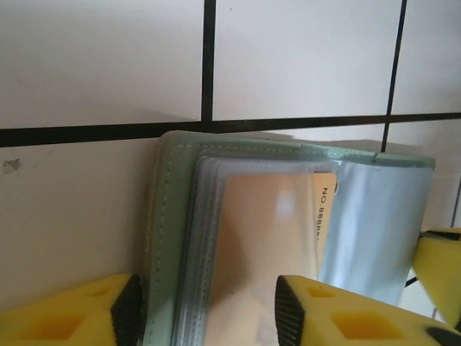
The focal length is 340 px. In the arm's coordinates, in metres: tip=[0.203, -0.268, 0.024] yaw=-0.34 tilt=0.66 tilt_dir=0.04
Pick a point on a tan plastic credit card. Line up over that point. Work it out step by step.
Tan plastic credit card: at (262, 216)
Where the gripper would land: (208, 290)
Error right in the picture ~ 0.015 m
Error up in the picture ~ 0.019 m
Picture right, in the arm's axes = (cos(yaw), sin(yaw)) = (cos(-0.34), sin(-0.34)) = (0.943, -0.333)
Picture up, in the arm's axes = (-sin(yaw), cos(yaw)) = (0.333, 0.943)
Move = error right * picture right + error up * picture up = 0.015 * (0.943, -0.333) + 0.019 * (0.333, 0.943) = (0.020, 0.013) m
Target = tip + move = (0.203, -0.268) + (0.020, 0.013) = (0.223, -0.255) m
Distance to move = sqrt(0.020**2 + 0.013**2) = 0.024 m
Already lined up (within 0.02 m)? 0.024 >= 0.02, so no
